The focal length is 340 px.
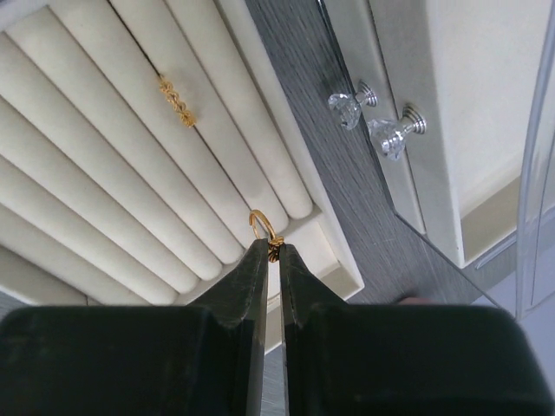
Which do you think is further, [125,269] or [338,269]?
[338,269]

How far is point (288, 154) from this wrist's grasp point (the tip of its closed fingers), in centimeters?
4.8

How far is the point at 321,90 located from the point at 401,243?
169mm

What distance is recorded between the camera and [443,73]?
0.351 feet

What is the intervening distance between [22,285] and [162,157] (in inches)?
3.04

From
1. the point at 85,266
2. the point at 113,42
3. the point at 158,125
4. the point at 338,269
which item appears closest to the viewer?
the point at 113,42

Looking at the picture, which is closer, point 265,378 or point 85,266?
point 85,266

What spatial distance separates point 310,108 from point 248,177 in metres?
0.049

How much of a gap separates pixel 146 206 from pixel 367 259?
191 mm

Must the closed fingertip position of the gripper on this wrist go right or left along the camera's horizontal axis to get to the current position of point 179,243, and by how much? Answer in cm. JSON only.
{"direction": "left", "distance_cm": 4.7}

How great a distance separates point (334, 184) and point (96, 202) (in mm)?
133

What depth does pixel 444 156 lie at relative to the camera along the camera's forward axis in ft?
0.444

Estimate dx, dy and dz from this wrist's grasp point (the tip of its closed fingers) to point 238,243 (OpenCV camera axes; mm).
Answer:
(-20, 2, 39)

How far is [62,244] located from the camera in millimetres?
144

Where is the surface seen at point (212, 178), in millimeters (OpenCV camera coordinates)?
(-31, -13, 156)

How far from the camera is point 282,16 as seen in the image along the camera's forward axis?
0.142m

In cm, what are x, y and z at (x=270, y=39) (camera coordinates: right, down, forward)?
(-0.4, -7.3, 14.6)

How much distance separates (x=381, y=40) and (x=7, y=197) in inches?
5.82

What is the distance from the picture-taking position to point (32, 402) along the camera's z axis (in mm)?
29

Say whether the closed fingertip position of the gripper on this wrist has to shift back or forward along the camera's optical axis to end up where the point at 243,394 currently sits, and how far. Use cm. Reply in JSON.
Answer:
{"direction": "back", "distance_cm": 7.7}

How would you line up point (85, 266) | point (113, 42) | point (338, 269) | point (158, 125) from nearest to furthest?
point (113, 42) → point (158, 125) → point (85, 266) → point (338, 269)

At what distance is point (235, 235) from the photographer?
18.3 centimetres

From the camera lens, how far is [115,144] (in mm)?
129

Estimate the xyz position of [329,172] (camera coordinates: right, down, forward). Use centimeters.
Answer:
(3.1, -2.1, 20.6)

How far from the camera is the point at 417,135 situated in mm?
144

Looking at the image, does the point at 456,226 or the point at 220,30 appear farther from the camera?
the point at 456,226

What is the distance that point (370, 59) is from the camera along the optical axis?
137 millimetres
